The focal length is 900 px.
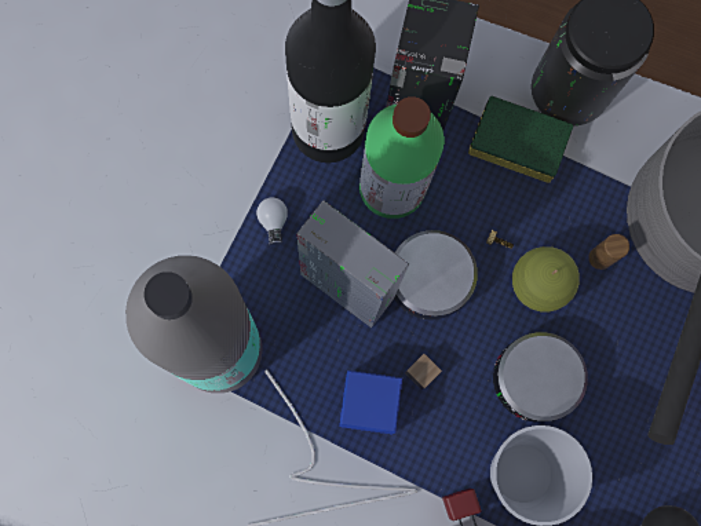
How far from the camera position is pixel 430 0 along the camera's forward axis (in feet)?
2.764

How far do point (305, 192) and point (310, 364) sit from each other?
17.8 centimetres

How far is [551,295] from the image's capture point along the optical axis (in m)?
0.866

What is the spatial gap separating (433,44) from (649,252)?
0.975ft

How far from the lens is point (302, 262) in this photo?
0.847m

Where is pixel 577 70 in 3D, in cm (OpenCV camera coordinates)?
(20.5, -17.3, 84.4)

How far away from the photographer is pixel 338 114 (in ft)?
2.673

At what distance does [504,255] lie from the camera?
3.041 ft

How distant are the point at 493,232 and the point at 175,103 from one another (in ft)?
1.164

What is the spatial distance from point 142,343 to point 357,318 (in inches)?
11.87

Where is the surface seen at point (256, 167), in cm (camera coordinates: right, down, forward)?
(-9.7, -9.9, 93.9)

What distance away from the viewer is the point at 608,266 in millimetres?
913

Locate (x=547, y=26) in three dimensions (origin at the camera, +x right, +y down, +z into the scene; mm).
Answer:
(416, -499, 1983)

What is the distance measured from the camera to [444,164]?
0.945 meters

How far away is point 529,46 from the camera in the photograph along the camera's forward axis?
0.977 metres

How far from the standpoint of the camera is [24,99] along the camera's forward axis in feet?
3.107
